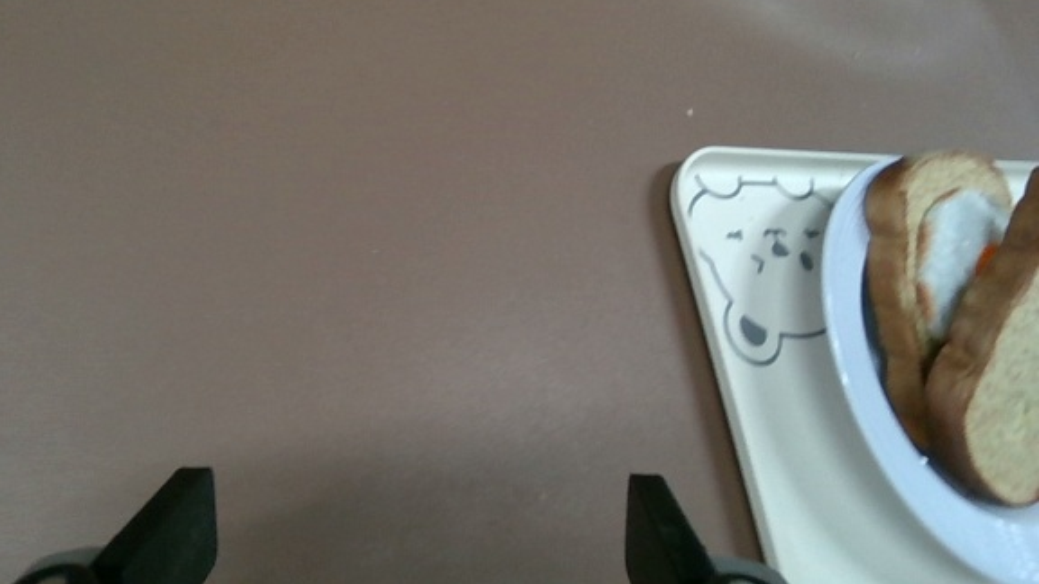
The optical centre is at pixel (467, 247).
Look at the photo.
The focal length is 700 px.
how far is the egg slice from the camera along each axis (x right, y down, z forward)? give three numbers in centimeters.
(25.2, -1.3, 35.1)
